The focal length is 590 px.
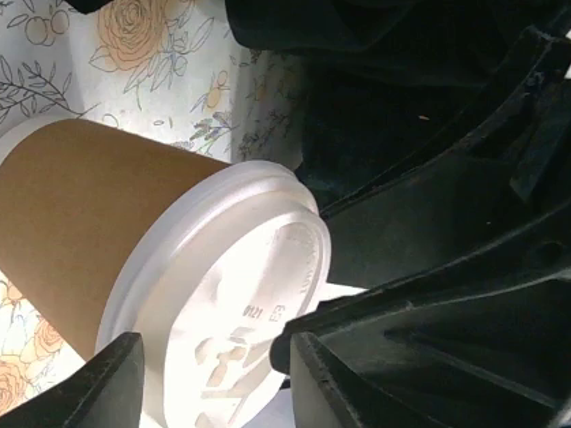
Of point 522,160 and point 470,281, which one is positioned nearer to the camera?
point 470,281

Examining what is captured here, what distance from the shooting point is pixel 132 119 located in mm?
256

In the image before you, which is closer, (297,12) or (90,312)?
(90,312)

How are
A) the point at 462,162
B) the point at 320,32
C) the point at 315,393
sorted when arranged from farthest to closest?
the point at 320,32 > the point at 462,162 > the point at 315,393

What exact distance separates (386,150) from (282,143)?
0.321 feet

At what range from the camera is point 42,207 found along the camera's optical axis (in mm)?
178

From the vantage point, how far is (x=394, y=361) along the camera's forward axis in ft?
0.558

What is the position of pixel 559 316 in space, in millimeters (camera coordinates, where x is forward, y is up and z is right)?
(161, -28, 72)

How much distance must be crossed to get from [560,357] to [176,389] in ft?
0.340

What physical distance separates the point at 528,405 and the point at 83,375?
0.416 ft

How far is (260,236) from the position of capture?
157 mm

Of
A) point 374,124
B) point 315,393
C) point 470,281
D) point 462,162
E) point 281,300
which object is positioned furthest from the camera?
point 374,124

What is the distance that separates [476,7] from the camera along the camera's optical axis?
0.884ft

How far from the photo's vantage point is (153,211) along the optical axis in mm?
161

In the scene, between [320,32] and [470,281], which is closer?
[470,281]

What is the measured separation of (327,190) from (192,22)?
116mm

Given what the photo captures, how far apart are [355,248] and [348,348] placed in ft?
0.200

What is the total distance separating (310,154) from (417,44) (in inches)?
3.02

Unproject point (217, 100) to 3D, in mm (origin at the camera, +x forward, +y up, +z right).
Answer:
(311, 59, -37)

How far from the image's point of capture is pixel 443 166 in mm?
206

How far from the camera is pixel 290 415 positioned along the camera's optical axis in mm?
708

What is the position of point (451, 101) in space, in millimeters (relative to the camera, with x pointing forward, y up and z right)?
(308, 56, 82)

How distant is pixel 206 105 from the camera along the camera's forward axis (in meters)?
0.303
